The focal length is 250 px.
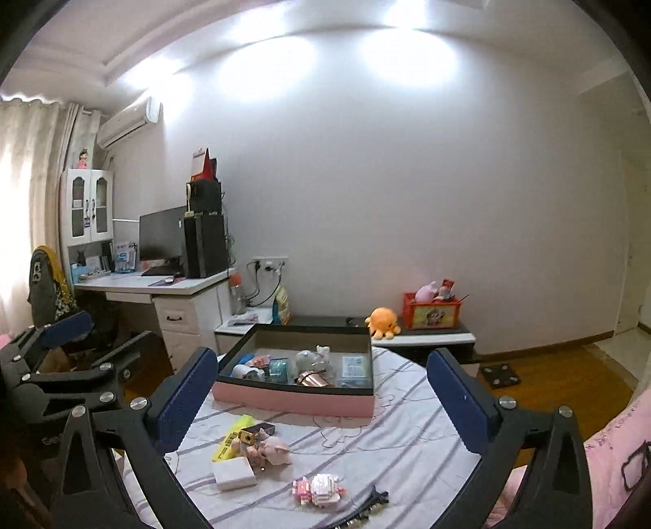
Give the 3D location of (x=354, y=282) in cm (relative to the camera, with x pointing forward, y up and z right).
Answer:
(153.8, -2.3, 21.4)

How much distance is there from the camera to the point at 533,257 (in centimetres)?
130.7

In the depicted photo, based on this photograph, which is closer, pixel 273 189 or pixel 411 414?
pixel 411 414

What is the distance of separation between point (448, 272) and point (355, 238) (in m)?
0.63

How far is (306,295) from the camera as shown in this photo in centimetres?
160.2

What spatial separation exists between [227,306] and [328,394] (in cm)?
128.2

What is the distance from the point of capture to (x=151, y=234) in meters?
1.52

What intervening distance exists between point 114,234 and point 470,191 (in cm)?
298.7

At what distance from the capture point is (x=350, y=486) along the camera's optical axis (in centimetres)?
21.9

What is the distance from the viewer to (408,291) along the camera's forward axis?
1.50 m

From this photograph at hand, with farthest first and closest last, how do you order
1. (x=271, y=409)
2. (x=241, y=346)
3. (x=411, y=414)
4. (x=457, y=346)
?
(x=457, y=346), (x=241, y=346), (x=271, y=409), (x=411, y=414)

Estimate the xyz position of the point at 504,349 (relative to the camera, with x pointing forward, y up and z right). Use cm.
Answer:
(147.2, -53.5, 139.6)

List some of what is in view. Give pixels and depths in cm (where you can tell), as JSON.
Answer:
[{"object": "black hair clip", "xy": [366, 507]}, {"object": "highlighter", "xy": [232, 438], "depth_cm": 28.4}]

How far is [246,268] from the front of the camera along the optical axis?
5.282 ft

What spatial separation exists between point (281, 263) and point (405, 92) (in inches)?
55.46

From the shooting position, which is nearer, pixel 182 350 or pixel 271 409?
pixel 271 409

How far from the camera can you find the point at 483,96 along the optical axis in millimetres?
1121

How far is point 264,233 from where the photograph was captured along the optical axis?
155.8 cm
